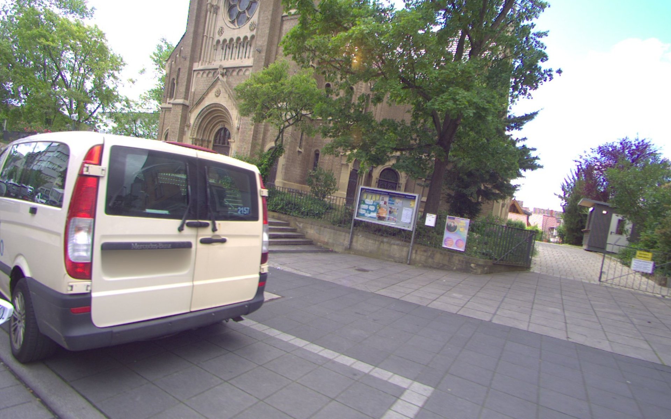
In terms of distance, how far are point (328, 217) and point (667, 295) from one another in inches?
393

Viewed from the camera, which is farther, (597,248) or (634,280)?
(597,248)

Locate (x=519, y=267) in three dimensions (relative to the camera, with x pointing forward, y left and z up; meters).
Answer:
(10.07, -5.33, -1.36)

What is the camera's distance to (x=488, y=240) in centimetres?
1075

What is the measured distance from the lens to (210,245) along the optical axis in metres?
3.04

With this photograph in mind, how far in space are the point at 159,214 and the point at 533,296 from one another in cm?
755

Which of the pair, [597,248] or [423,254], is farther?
[597,248]

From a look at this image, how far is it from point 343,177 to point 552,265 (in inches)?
457

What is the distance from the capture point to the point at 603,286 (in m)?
9.20

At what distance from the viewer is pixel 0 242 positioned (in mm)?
3222

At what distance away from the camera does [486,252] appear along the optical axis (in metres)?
9.77

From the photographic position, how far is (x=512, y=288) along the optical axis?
26.6 ft

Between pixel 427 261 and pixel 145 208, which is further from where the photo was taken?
pixel 427 261

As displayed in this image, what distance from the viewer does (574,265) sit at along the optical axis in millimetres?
12147

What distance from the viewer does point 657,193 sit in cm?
1255

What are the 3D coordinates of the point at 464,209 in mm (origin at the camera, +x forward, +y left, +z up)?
(22610, -8342, 603)

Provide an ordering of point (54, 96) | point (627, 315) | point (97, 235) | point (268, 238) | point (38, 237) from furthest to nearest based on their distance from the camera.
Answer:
point (54, 96) → point (627, 315) → point (268, 238) → point (38, 237) → point (97, 235)

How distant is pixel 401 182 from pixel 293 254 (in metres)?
19.4

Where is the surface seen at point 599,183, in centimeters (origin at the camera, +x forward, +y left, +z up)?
(2585, -1967, 258)

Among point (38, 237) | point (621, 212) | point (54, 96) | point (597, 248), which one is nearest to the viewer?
point (38, 237)

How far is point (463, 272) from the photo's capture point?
9487mm

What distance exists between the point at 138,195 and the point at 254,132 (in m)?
17.8

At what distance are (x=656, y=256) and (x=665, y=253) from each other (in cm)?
26
